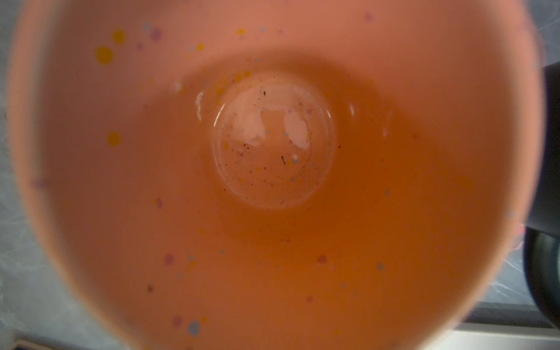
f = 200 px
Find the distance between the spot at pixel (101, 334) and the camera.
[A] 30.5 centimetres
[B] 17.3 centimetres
B
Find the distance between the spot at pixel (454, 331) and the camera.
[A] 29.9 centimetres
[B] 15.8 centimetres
B
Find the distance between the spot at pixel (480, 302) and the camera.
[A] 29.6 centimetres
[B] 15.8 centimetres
B
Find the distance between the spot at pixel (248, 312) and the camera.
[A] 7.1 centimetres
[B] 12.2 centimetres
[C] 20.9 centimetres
A
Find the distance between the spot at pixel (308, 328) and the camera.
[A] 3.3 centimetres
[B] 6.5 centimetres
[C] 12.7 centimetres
B
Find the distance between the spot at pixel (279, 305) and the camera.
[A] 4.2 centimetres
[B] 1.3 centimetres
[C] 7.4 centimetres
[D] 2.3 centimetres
C
